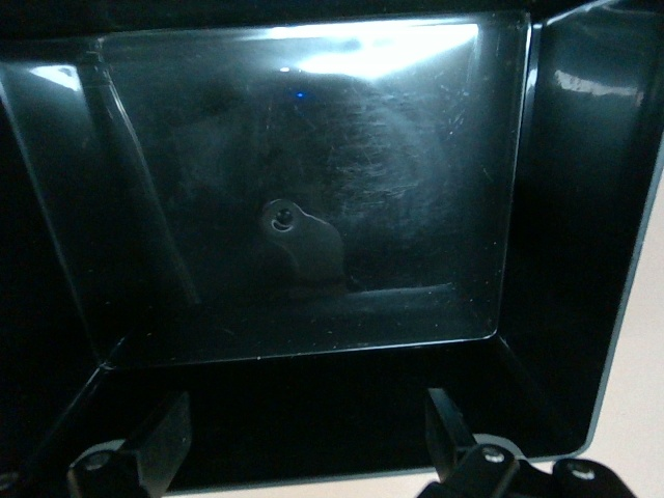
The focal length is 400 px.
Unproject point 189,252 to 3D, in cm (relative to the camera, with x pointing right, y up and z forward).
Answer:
(-9.8, -0.1, 27.0)

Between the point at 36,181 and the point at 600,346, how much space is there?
33.0 centimetres

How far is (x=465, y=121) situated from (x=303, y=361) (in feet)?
0.659

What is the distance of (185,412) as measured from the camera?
0.145m

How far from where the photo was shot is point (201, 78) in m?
0.228

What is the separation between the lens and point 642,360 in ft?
1.064

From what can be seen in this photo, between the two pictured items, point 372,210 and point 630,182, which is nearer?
point 630,182

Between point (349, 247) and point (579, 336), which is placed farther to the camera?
point (349, 247)

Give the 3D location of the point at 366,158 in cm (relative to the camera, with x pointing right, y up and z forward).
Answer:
(2.0, 5.8, 25.0)

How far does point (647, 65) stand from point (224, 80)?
0.660 ft

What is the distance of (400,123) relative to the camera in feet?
0.798

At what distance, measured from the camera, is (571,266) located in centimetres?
21.1

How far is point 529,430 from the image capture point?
0.772 feet

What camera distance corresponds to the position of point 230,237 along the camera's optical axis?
0.875ft

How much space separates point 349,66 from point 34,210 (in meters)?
0.212

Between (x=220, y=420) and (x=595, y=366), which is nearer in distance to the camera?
(x=595, y=366)

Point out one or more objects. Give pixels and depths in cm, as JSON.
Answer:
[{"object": "box floor", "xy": [312, 187], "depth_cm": 25.6}]

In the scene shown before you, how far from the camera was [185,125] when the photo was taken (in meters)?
0.238
